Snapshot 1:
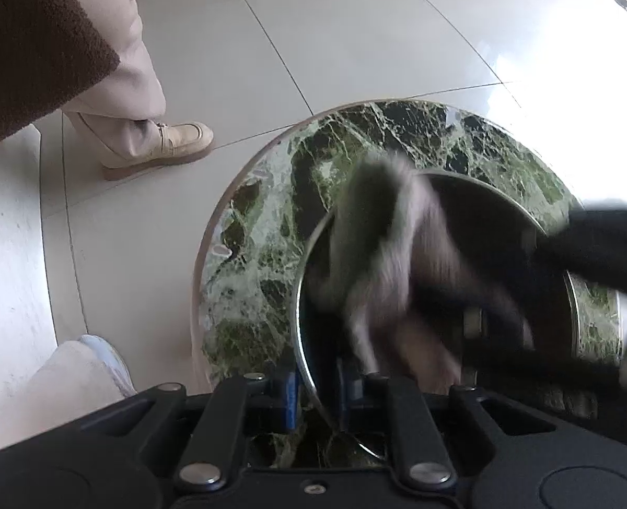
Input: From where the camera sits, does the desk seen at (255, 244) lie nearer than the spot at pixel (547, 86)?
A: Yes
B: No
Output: A: Yes
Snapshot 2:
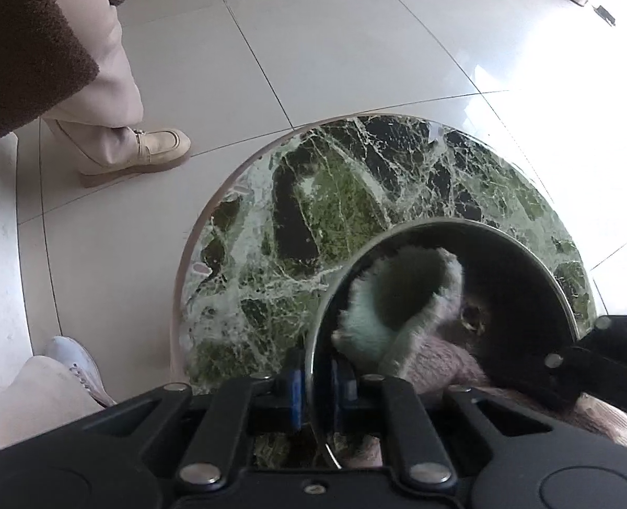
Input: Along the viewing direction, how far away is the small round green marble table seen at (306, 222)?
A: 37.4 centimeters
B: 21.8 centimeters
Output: B: 21.8 centimeters
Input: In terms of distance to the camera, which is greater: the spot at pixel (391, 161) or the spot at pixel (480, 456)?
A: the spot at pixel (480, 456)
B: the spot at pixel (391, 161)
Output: B: the spot at pixel (391, 161)
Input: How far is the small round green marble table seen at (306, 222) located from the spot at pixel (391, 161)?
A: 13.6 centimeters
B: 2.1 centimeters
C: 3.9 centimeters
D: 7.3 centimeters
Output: D: 7.3 centimeters
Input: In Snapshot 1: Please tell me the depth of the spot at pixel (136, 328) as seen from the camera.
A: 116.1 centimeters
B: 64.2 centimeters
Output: B: 64.2 centimeters
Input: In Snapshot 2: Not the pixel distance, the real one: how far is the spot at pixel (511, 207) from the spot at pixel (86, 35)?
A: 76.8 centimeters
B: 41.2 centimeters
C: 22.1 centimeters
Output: B: 41.2 centimeters
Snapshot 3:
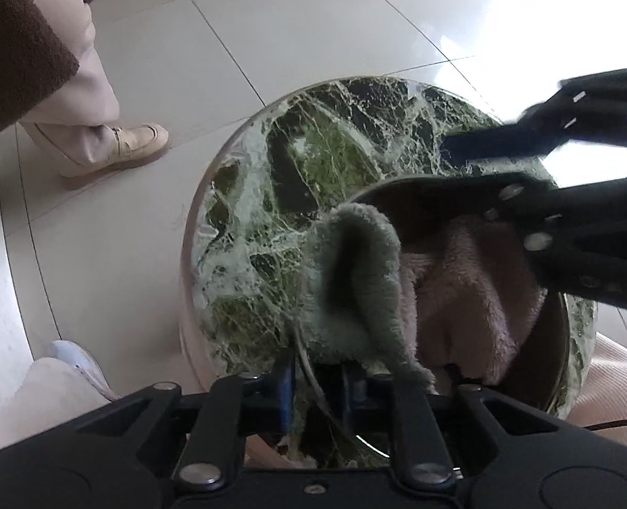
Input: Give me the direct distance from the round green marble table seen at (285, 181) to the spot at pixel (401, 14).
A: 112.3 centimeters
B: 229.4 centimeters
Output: A: 112.3 centimeters
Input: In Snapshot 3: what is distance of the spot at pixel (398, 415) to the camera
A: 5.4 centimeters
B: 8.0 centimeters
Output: B: 8.0 centimeters
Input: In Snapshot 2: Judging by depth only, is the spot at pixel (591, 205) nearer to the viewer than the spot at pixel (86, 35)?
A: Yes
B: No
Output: B: No
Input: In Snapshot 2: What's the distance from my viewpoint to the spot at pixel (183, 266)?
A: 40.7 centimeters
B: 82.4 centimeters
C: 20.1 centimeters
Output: C: 20.1 centimeters
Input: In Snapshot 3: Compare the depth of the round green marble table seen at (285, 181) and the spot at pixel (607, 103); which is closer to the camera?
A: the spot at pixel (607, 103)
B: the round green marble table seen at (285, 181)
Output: A: the spot at pixel (607, 103)
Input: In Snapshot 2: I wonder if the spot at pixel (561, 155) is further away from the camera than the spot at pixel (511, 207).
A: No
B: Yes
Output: B: Yes
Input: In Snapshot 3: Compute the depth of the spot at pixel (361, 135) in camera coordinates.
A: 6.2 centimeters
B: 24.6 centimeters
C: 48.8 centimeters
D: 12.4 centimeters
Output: B: 24.6 centimeters
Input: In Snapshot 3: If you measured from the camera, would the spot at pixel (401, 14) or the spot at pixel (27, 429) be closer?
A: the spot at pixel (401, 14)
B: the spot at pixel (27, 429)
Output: B: the spot at pixel (27, 429)
